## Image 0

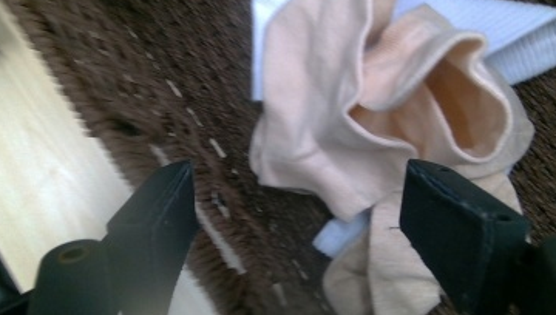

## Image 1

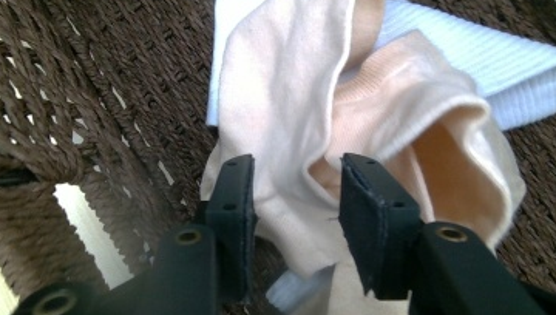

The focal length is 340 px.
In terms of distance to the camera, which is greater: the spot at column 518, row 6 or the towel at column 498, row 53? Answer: the spot at column 518, row 6
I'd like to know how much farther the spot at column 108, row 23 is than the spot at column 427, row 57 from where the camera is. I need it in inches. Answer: 1.8 inches
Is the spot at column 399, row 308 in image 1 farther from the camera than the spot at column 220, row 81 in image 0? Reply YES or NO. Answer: NO
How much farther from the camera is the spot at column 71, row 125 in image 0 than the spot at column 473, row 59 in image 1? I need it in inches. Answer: 3.2 inches
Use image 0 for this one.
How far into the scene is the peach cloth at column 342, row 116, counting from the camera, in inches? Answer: 6.9 inches
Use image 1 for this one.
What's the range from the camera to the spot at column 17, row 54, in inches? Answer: 5.3 inches
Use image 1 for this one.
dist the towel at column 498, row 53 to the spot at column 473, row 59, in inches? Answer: 0.4 inches
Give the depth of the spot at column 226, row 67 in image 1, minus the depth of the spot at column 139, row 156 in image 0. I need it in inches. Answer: 1.6 inches
